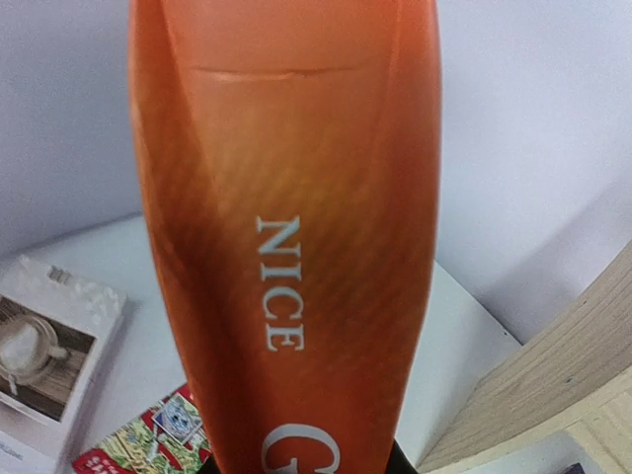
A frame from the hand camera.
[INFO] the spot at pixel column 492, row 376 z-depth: 14.9 in
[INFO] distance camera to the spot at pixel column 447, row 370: 16.5 in
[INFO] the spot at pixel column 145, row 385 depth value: 11.7 in
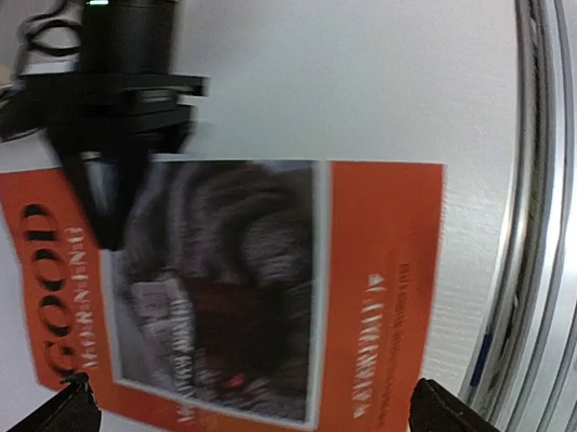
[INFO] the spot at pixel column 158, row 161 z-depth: 7.0 in
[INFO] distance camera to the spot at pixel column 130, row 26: 5.8 in
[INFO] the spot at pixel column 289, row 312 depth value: 6.8 in
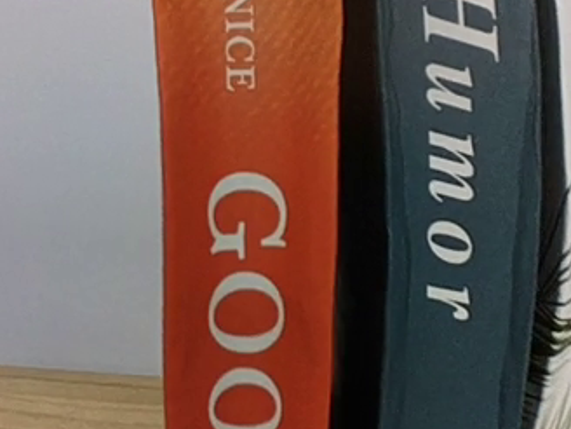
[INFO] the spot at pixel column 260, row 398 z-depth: 4.7 in
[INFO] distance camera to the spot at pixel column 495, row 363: 5.4 in
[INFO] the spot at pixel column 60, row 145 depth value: 19.3 in
